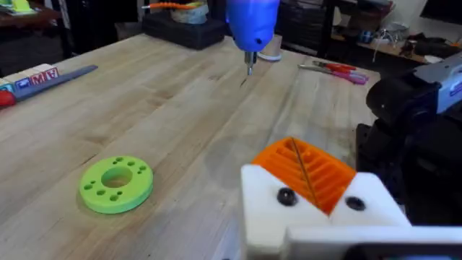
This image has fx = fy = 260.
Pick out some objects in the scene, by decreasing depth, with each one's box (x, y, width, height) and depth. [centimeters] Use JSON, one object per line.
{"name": "black case", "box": [142, 11, 84, 39], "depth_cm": 82.5}
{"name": "red handled pliers", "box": [313, 61, 44, 13], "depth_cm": 80.7}
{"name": "pink handled pliers", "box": [298, 64, 71, 21], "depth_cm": 75.5}
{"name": "green plastic disc", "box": [79, 156, 74, 58], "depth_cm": 35.0}

